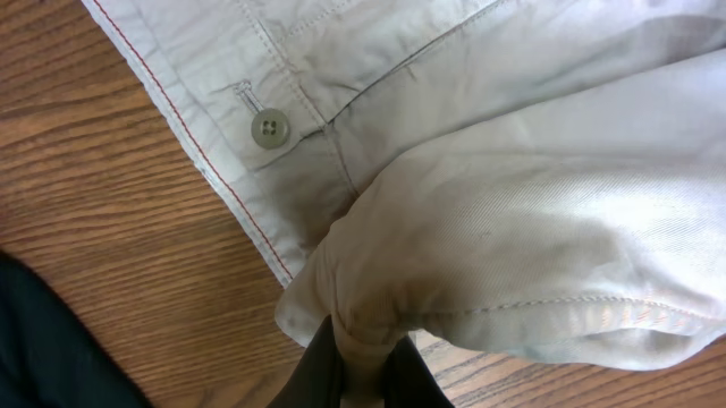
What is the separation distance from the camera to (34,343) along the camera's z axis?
0.176 meters

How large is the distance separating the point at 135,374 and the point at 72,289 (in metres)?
0.055

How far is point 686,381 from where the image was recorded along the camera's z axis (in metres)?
0.211

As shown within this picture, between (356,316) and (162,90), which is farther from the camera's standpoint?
(162,90)

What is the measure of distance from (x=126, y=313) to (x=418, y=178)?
0.534 ft

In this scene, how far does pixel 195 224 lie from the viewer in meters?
0.180

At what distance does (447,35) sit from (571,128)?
0.228 ft

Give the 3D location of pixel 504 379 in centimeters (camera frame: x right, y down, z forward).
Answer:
(7.8, 9.7, 20.5)

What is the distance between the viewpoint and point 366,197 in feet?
0.542

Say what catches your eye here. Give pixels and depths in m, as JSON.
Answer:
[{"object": "button", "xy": [269, 128], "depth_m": 0.169}, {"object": "shorts", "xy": [498, 227], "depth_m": 0.148}]

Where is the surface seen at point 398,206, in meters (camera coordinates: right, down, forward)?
(0.014, 0.001, 0.153)

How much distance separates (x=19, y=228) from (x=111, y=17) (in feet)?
0.362

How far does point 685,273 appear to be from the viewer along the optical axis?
0.562 ft

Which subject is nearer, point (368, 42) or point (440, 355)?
point (368, 42)

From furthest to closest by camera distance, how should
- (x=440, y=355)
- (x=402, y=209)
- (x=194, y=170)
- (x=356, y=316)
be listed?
(x=440, y=355) → (x=194, y=170) → (x=402, y=209) → (x=356, y=316)

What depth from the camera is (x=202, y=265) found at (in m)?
0.184

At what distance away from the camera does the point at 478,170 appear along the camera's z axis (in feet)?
0.521

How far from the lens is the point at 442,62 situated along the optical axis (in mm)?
167
